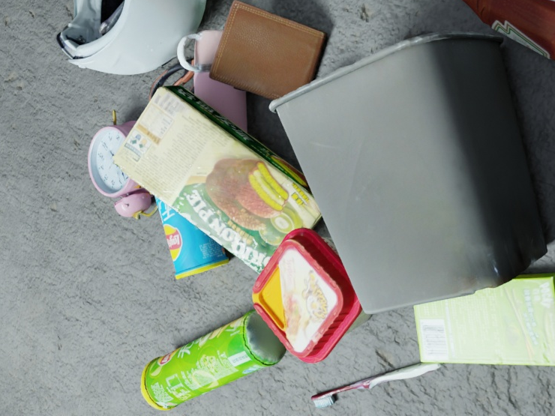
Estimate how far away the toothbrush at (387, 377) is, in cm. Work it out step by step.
Edges: (312, 402), (439, 364)
Actual span across the line of sight ≈ 15.1 cm
Span in pixels = √((439 - 312)² + (402 - 364)²) = 133 px
Focal length ≈ 690 px
Distance = focal length × actual span / span in pixels = 690 × 15.1 / 133 = 78.3 cm
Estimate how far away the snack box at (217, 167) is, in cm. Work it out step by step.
Edges: (148, 103), (313, 227)
Actual span across the line of sight ≈ 24.3 cm
Span in pixels = √((313 - 148)² + (227 - 103)²) = 206 px
Distance = focal length × actual span / span in pixels = 690 × 24.3 / 206 = 81.4 cm
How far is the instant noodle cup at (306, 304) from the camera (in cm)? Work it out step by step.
Edges: (269, 259), (344, 334)
Actual span across the line of sight ≈ 11.6 cm
Span in pixels = √((344 - 269)² + (334 - 259)²) = 106 px
Distance = focal length × actual span / span in pixels = 690 × 11.6 / 106 = 75.5 cm
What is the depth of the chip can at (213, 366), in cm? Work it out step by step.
Edges: (143, 396), (273, 332)
Actual span across the line of sight ≈ 18.6 cm
Span in pixels = √((273 - 143)² + (396 - 332)²) = 145 px
Distance = focal length × actual span / span in pixels = 690 × 18.6 / 145 = 88.5 cm
